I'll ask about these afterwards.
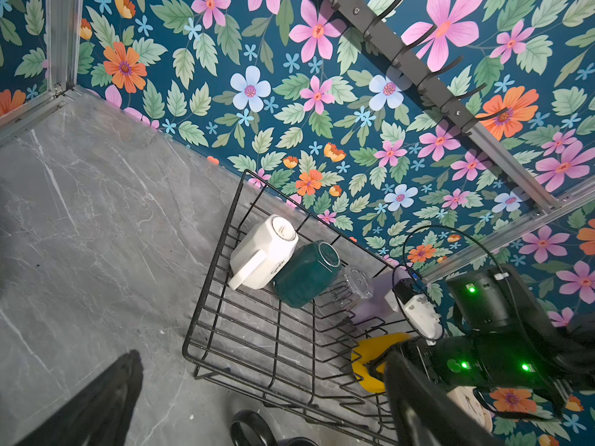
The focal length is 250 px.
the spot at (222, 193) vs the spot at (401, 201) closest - the spot at (222, 193)
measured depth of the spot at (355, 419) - 17 inches
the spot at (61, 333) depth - 10 inches
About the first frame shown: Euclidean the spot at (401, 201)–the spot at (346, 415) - 21 inches
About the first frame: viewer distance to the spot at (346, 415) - 17 inches
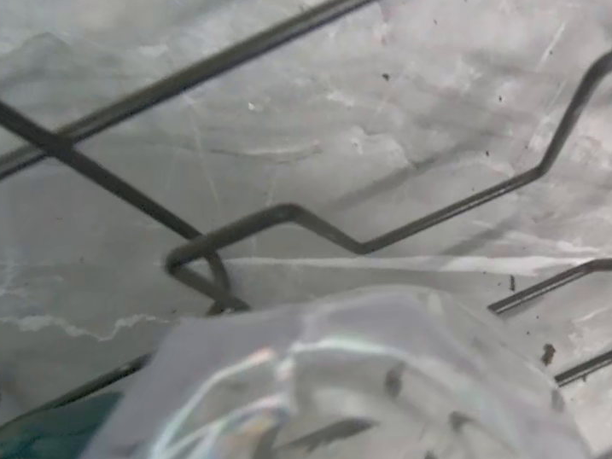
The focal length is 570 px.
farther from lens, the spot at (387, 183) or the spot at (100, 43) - the spot at (100, 43)
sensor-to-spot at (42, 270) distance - 8 inches
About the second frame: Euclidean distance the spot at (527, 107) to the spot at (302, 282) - 3 inches
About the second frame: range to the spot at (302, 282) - 7 inches
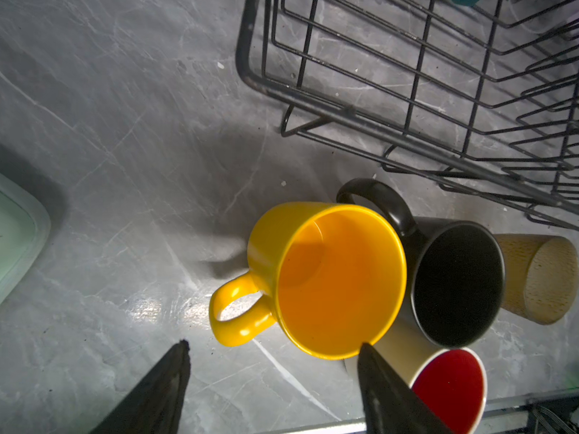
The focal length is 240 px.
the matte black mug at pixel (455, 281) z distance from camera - 8 inches
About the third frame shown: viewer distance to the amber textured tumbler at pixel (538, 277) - 10 inches
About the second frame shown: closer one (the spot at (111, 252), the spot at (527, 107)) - the spot at (527, 107)
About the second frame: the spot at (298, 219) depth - 7 inches
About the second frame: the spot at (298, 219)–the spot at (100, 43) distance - 3 inches
